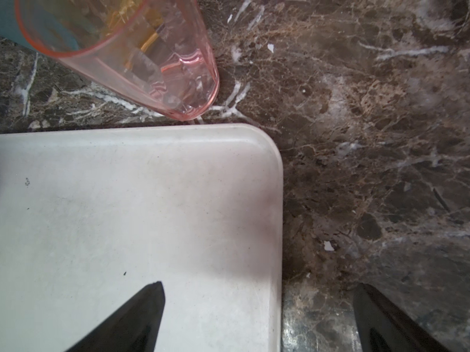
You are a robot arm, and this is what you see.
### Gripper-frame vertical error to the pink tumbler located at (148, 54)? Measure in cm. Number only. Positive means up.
9.7

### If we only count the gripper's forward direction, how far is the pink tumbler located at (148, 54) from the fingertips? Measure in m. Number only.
0.051

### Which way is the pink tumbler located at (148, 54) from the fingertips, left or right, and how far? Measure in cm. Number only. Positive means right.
-5.5

